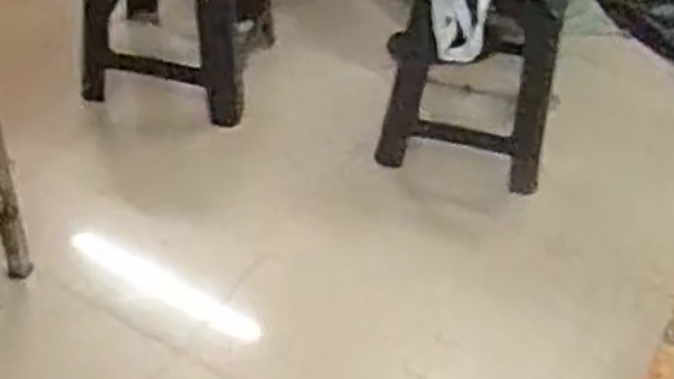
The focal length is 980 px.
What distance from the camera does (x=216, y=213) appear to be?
215.5 cm

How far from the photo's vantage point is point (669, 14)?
90.94 inches

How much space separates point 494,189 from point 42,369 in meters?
0.93

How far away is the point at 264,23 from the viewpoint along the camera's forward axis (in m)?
2.24

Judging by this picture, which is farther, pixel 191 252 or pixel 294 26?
pixel 294 26

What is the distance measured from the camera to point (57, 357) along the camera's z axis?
1.68 meters

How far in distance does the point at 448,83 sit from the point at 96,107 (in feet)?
2.54

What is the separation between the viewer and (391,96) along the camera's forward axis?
6.505 feet

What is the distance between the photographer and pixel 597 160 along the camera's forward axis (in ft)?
6.83

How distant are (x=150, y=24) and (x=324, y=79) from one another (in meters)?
0.45

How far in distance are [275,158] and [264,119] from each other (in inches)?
3.35

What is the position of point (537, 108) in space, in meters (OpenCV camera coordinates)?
(0.420, -0.169, 2.037)

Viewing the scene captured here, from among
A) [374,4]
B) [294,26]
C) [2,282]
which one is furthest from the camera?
[294,26]

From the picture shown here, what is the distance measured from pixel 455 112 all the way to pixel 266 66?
40.1cm

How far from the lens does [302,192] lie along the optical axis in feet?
6.82

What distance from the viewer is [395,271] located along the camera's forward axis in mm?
2011

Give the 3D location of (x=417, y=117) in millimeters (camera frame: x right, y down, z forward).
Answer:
(165, -147, 2007)

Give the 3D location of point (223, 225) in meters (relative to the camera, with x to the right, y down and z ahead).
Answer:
(-0.244, 0.078, 2.144)

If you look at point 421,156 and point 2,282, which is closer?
point 2,282

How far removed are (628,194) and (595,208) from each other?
0.251ft

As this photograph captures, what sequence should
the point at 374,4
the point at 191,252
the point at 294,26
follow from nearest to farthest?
the point at 191,252, the point at 374,4, the point at 294,26

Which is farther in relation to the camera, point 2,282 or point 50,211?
point 50,211

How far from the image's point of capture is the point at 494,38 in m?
2.04
